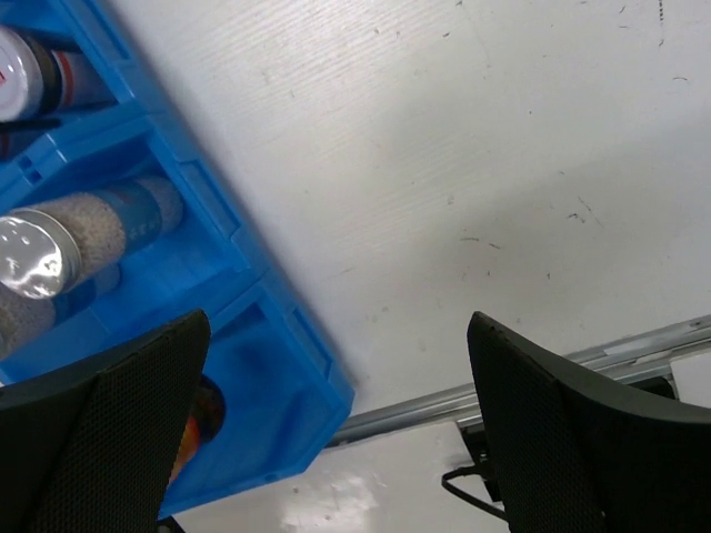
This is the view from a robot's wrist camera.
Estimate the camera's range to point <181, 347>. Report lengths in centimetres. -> Approximately 12.7 centimetres
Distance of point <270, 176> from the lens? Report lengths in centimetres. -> Approximately 38.2 centimetres
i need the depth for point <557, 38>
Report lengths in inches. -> Approximately 12.2 inches
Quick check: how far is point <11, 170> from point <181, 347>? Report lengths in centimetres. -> Approximately 26.5 centimetres
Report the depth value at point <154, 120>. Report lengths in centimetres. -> Approximately 32.7 centimetres
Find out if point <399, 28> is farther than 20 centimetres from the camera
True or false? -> True
